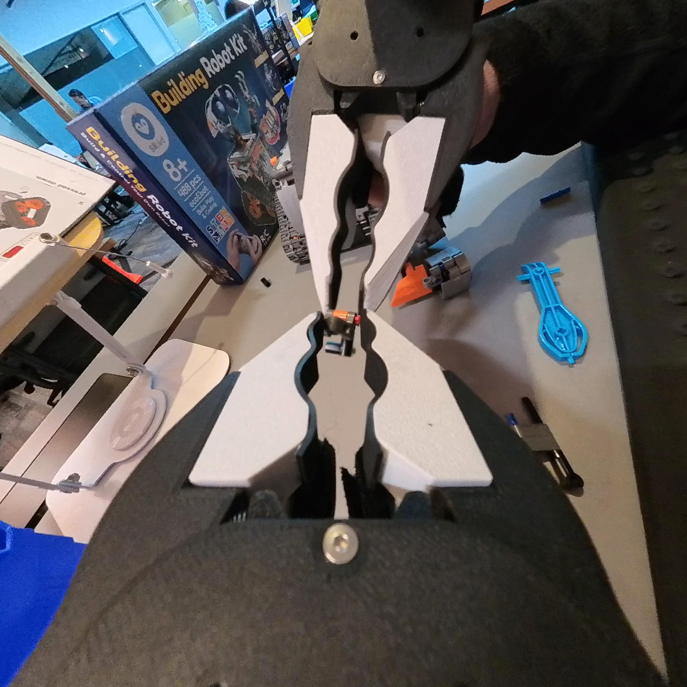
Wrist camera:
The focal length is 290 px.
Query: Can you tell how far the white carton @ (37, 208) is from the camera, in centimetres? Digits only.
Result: 27.0
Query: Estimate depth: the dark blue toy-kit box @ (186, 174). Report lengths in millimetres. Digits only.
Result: 342
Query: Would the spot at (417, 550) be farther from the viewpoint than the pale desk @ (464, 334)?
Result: No.
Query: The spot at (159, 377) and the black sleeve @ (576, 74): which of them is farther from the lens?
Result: spot at (159, 377)
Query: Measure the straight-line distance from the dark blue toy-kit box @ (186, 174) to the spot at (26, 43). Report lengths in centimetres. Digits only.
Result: 759.3
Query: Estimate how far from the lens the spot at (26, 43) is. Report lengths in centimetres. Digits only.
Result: 441.6
